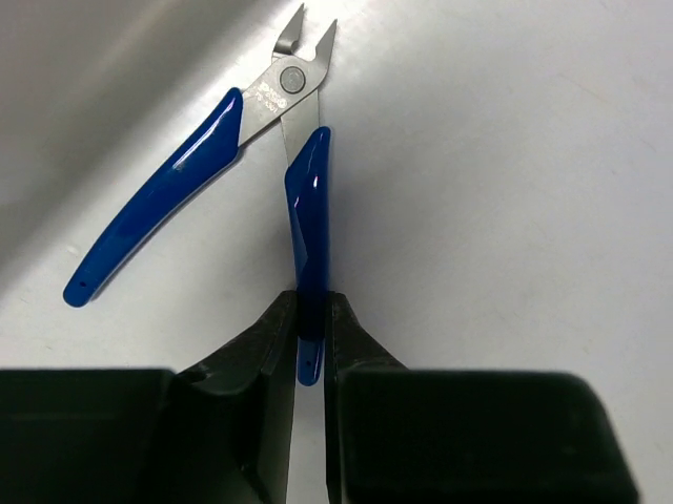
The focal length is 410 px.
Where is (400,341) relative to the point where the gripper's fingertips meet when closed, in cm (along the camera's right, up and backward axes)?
(3.3, -1.7, -1.1)

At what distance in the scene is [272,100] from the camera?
0.418 feet

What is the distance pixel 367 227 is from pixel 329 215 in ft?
0.046

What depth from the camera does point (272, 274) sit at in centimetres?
14.8

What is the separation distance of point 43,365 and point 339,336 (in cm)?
12.6

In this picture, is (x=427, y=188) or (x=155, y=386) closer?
(x=155, y=386)

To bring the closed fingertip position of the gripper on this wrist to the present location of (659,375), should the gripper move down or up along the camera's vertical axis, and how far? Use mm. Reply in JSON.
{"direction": "down", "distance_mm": 34}

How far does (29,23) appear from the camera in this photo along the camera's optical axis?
4.53 inches

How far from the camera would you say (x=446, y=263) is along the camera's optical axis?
150mm

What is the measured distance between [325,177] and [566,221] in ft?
0.291

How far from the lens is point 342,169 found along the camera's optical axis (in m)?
0.137

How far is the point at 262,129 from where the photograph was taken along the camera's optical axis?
131 mm

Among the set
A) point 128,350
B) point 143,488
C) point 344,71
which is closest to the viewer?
point 143,488

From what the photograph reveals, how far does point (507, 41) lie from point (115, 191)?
0.440 ft

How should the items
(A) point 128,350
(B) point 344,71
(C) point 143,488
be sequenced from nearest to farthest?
(C) point 143,488 → (B) point 344,71 → (A) point 128,350

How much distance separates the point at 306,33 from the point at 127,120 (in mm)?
61

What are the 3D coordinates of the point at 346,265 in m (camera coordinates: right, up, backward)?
(0.006, -0.003, -0.148)

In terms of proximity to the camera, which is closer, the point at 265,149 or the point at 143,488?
the point at 143,488

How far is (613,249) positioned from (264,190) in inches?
5.11

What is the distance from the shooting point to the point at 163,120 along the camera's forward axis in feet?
0.421

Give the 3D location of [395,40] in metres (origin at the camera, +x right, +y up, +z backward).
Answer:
(0.021, 0.066, -0.125)

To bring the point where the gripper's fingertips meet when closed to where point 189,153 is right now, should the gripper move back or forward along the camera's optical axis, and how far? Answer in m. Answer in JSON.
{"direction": "back", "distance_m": 0.021}

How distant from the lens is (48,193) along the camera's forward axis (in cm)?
13.3

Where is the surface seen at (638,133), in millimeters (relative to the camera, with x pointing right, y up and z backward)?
(105, 42, -139)

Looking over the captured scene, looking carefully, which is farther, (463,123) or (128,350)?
(128,350)

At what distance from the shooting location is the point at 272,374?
77 millimetres

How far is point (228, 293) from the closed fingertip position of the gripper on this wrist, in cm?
3.1
